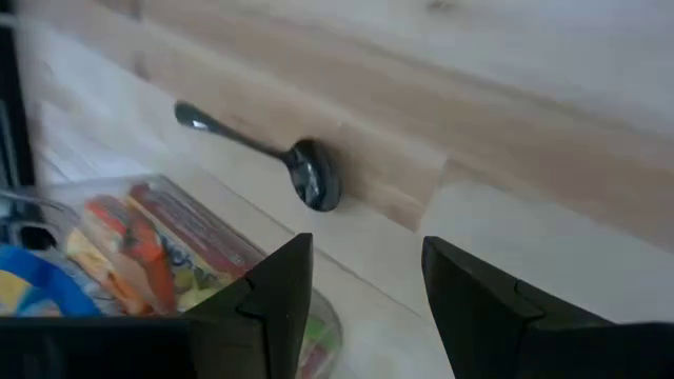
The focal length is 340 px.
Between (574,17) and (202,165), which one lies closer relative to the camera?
(574,17)

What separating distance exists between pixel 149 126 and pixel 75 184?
8.80 inches

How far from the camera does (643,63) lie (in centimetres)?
11.4

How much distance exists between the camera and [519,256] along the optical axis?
0.152m

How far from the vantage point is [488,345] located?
2.67 inches

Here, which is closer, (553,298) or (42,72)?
(553,298)

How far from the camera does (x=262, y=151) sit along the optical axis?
0.224 m

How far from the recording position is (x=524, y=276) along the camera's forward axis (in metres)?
0.153

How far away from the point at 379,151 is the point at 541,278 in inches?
3.73

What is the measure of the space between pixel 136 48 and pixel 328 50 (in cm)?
19.6

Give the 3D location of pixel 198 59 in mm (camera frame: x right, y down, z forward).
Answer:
(-99, -94, 241)

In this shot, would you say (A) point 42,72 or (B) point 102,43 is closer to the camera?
(B) point 102,43

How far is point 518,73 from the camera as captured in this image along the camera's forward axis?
13.5cm

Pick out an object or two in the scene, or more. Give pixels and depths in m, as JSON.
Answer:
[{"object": "bin", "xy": [138, 253], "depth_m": 0.225}, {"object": "spoon", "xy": [315, 176], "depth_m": 0.183}]

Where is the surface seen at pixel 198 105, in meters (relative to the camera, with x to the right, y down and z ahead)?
(-0.104, -0.065, 0.254)

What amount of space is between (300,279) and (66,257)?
256 mm

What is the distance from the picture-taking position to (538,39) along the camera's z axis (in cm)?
12.9

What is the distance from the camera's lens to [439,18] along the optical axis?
0.481ft
